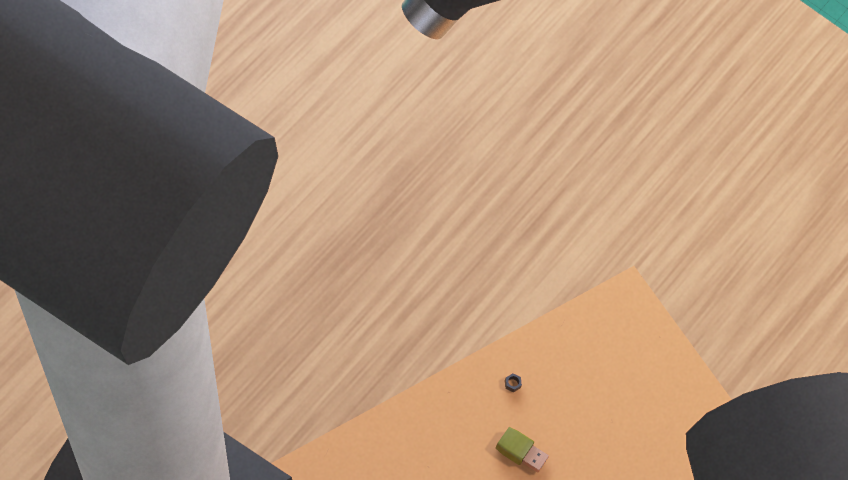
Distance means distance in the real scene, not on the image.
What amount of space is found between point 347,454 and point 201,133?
670mm

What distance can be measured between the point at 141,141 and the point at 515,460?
700 millimetres

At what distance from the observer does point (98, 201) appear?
32.93 inches

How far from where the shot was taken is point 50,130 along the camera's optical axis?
841 mm

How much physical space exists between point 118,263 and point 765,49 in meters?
0.912

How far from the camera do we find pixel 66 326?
3.084 ft

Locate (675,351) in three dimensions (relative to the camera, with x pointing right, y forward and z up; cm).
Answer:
(15.9, 155.8, -7.1)

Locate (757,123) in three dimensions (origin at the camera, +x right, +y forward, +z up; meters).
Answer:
(0.223, 1.645, 0.078)

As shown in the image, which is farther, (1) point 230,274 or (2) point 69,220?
(1) point 230,274

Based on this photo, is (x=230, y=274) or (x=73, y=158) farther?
(x=230, y=274)

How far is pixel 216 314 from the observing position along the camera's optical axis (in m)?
1.531

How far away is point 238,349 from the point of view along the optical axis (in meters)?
1.522

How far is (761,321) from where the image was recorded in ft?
5.172

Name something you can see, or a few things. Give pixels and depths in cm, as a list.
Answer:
- plug (521,449): 150.3 cm

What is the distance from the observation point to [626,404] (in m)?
1.537

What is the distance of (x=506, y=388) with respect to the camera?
1.530 m

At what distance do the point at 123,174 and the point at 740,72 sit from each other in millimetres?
889

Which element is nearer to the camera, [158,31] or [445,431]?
[158,31]
